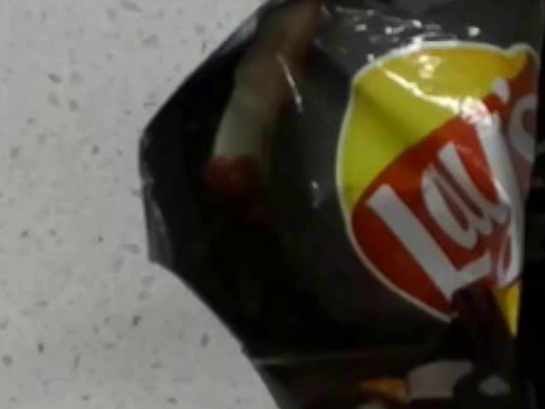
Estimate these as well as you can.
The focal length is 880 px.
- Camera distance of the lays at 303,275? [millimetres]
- It's about 159 millimetres away.
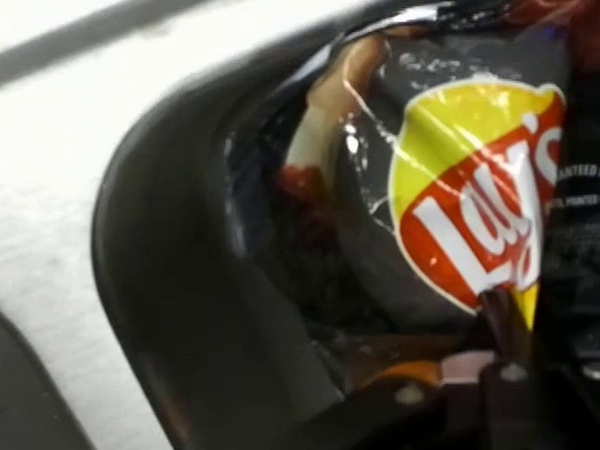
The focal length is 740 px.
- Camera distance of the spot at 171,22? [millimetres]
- It's about 180 millimetres away.
